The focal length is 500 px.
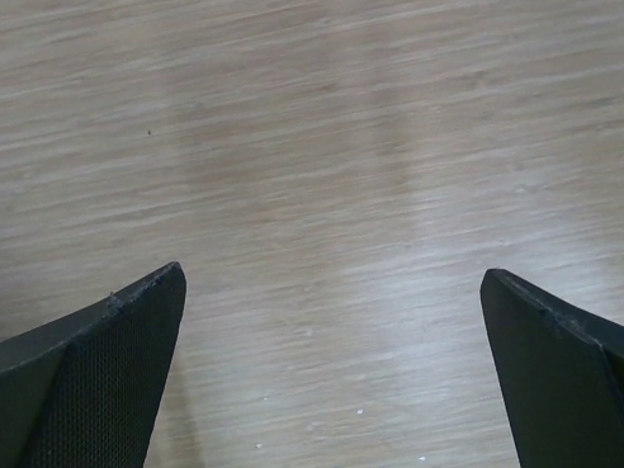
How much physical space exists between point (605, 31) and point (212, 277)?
32.9 cm

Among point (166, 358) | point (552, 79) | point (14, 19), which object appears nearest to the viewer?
point (166, 358)

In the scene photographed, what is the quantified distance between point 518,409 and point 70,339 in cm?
10.2

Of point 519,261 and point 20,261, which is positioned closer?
point 519,261

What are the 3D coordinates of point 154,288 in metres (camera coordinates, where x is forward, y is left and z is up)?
(0.131, 0.040, -0.014)

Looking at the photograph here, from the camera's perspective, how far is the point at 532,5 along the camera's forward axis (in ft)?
1.074

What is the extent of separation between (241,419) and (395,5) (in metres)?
0.322

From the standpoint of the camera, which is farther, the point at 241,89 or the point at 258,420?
the point at 258,420

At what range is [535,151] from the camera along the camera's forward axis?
0.339 meters

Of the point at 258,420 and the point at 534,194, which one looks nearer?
the point at 534,194

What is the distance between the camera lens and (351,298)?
14.38 inches

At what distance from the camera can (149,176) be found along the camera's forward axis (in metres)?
0.368

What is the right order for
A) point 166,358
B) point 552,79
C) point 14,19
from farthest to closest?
point 14,19 > point 552,79 > point 166,358

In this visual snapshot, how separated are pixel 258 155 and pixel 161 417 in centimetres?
21.2

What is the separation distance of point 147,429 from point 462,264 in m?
0.273

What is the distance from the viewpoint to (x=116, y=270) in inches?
14.93

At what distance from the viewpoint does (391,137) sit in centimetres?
34.8

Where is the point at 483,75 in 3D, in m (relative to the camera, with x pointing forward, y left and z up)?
(0.336, -0.120, 0.111)

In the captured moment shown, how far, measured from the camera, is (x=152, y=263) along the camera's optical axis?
1.233ft

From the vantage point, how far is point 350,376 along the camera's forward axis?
372 millimetres

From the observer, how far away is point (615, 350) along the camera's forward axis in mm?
82

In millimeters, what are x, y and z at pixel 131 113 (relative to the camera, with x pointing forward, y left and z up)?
(364, 129, 87)

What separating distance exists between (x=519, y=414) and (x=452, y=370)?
0.256 metres
